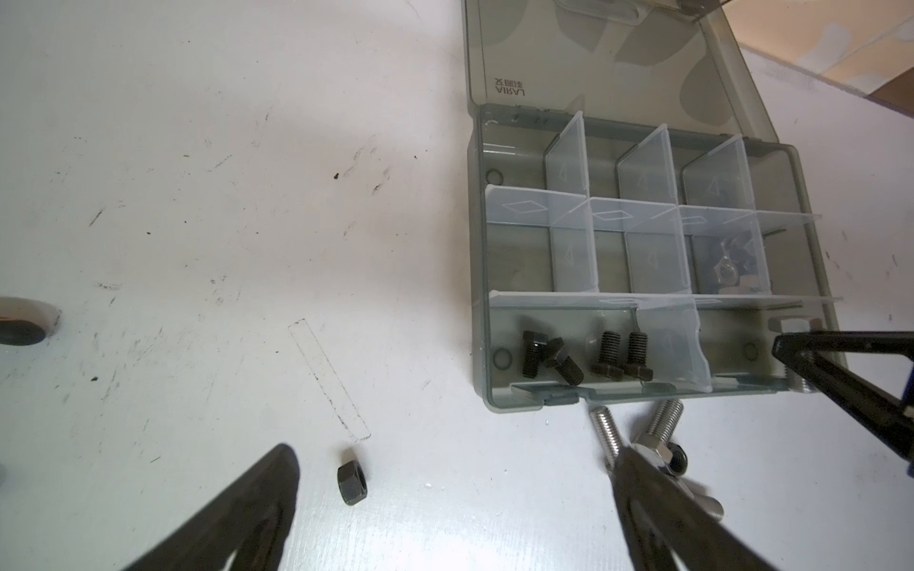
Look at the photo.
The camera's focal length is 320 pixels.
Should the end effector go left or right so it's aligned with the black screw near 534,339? right
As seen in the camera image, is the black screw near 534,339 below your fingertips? no
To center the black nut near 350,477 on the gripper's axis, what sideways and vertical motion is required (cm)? 6.5 cm to the left, 10.0 cm down
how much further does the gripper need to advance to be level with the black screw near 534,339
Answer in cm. 13.0 cm
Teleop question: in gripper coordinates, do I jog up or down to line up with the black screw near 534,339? down
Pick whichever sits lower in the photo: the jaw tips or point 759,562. point 759,562
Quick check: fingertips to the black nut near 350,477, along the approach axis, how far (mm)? 63 mm
